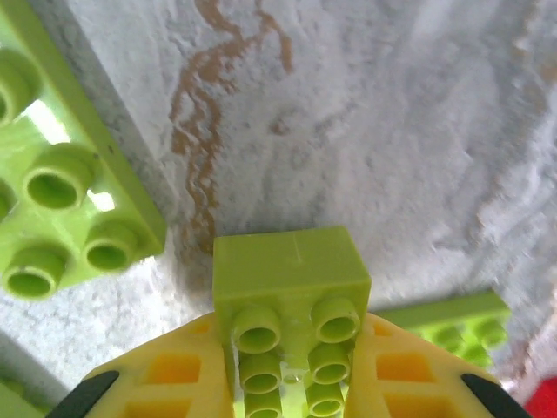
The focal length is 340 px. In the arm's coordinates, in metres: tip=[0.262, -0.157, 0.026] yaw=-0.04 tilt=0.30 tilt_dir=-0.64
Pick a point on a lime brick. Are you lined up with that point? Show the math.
Lime brick: pixel (291, 270)
Going straight down, the gripper lands at: (287, 338)
Error right in the picture ≈ 0.000 m
Error up in the picture ≈ 0.029 m
Picture right, in the arm's axes = (cos(yaw), sin(yaw)) = (cos(-0.04), sin(-0.04)) = (0.999, -0.040)
Picture up, in the arm's axes = (-sin(yaw), cos(yaw)) = (0.040, 0.999)
Move = error right × picture right + error up × picture up = 0.000 × (0.999, -0.040) + 0.029 × (0.040, 0.999) = (0.001, 0.029) m
New position = tip + move = (0.262, -0.157) + (0.001, 0.029) = (0.263, -0.128) m
Distance to move = √(0.001² + 0.029²) = 0.029 m
Lined up (within 0.02 m)? 0.029 ≥ 0.02, so no
